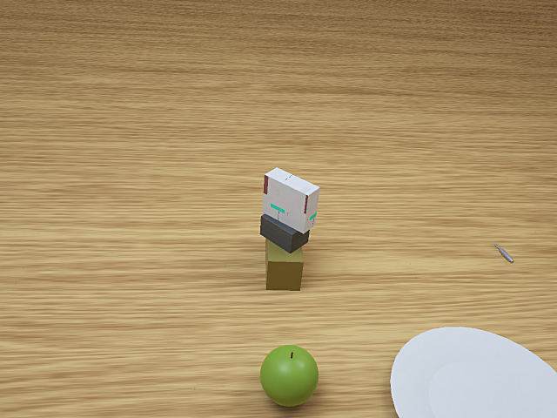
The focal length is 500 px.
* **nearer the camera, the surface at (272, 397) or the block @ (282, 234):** The surface at (272, 397).
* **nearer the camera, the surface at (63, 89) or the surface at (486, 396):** The surface at (486, 396).
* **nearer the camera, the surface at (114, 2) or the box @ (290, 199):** The box @ (290, 199).
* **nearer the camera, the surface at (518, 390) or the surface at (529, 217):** The surface at (518, 390).
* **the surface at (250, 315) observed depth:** 739 mm.
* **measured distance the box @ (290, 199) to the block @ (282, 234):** 60 mm.
